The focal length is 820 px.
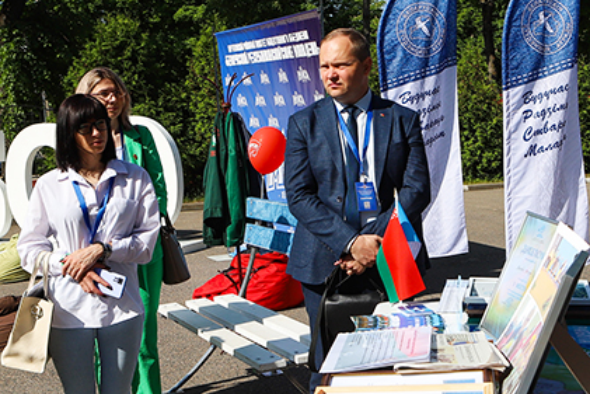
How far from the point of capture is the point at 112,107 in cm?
496

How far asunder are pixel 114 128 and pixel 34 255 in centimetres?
137

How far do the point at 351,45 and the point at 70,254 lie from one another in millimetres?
1530

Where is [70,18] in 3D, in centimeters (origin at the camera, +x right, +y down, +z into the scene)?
(-578, -466, 2302)

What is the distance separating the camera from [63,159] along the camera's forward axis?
382cm

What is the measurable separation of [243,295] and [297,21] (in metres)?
3.33

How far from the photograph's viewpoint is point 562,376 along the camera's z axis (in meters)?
2.34

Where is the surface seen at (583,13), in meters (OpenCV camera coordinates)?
(8.76, -5.62, 24.26)

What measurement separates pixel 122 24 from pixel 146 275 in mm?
21014

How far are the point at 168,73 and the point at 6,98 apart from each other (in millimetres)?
8596

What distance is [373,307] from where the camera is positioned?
3.75 meters

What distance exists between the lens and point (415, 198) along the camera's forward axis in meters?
3.81

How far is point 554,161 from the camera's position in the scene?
6752 millimetres

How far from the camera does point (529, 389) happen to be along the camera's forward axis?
182 centimetres

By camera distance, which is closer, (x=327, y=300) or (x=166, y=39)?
(x=327, y=300)

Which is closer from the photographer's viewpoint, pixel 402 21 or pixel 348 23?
pixel 402 21

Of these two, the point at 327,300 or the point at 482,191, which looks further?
the point at 482,191

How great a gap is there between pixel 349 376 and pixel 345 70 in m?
1.83

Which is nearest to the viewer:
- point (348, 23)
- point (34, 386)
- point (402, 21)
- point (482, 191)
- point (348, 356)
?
point (348, 356)

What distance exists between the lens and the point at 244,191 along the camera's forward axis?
27.2ft

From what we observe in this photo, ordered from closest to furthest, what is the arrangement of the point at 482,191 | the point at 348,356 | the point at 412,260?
the point at 348,356, the point at 412,260, the point at 482,191

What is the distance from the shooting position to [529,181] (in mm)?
6755

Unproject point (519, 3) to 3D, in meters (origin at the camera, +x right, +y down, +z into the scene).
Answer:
(1.81, -1.57, 6.52)
